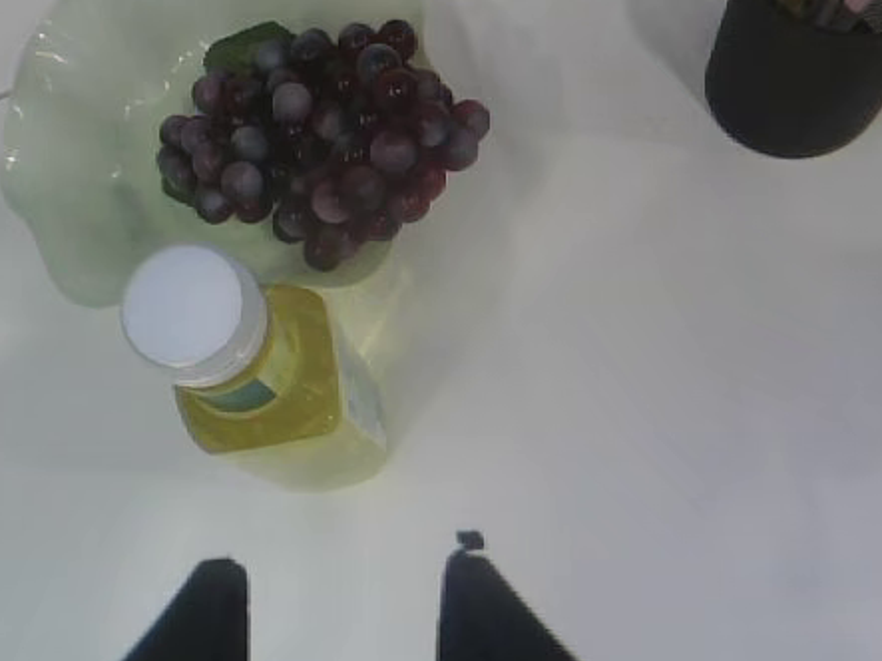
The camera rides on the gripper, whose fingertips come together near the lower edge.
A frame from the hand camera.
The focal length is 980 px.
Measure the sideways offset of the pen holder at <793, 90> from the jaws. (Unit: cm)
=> 19.0 cm right
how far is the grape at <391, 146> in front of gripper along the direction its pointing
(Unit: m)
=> 0.302 m
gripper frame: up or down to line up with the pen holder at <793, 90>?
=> Up
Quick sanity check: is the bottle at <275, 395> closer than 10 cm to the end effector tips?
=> No
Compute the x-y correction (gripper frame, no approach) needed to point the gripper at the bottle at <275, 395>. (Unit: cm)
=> 2.1 cm left, then 5.1 cm down
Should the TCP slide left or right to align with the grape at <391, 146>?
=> Right
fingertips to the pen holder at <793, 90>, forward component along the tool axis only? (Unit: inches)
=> 12.9 in
